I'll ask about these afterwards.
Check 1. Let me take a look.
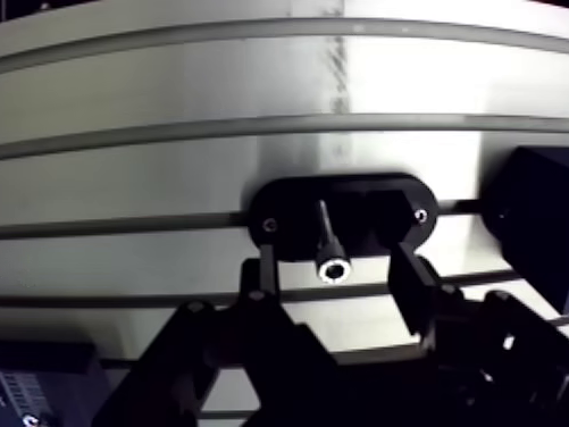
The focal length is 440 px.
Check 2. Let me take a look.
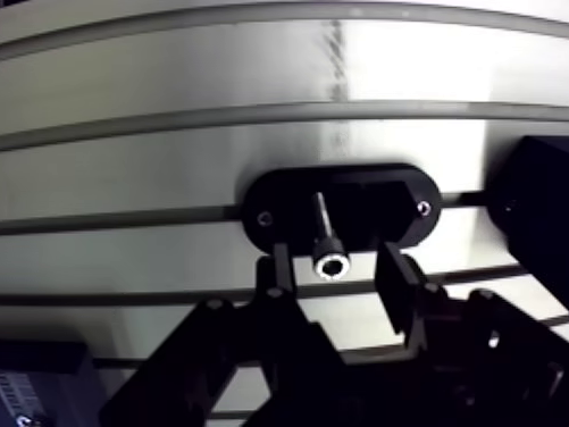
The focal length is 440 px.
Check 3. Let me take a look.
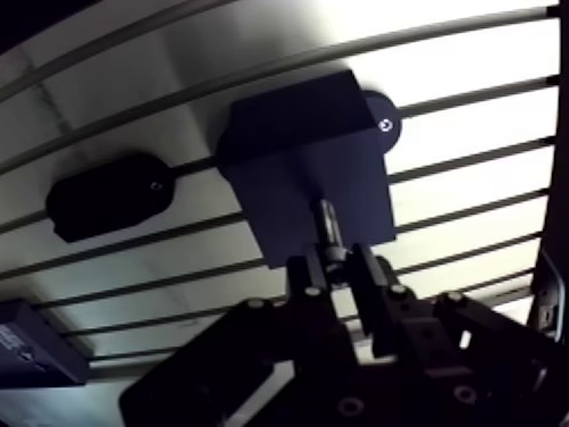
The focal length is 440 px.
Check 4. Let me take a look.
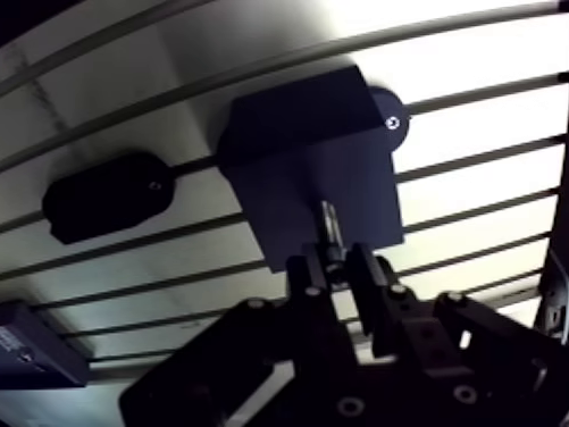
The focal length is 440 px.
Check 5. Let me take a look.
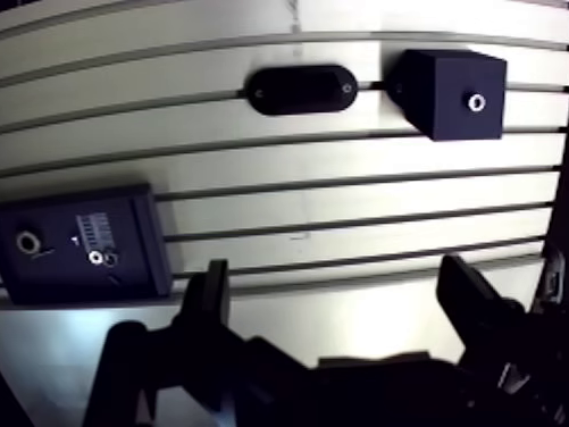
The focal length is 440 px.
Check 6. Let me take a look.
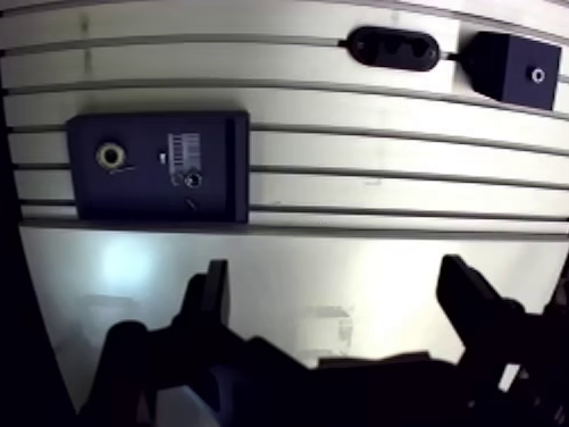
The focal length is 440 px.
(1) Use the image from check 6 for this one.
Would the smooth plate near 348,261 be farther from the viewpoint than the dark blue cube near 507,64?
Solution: yes
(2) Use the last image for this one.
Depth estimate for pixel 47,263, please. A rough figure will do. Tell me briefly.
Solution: 533 millimeters from the camera.
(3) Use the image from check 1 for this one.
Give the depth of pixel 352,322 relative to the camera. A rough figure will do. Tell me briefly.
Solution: It's roughly 265 millimeters from the lens.
